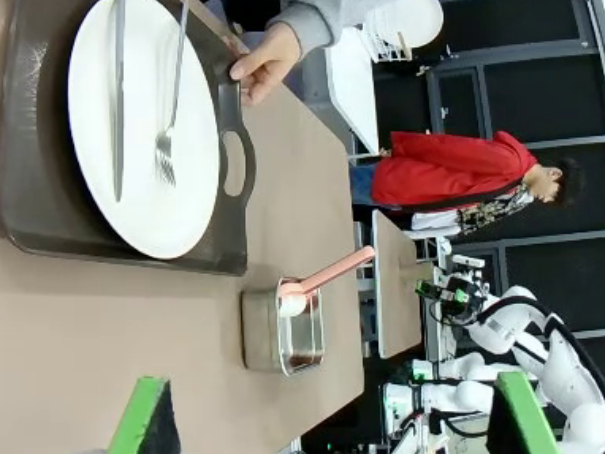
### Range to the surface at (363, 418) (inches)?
It's 80.2 inches away.

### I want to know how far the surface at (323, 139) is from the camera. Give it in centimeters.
That's 119.8 centimeters.

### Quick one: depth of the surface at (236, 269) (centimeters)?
Depth: 66.7 centimeters.

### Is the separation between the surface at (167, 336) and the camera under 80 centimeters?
yes

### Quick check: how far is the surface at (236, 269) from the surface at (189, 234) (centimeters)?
It's about 11.1 centimeters.

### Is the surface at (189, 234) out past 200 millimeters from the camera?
yes

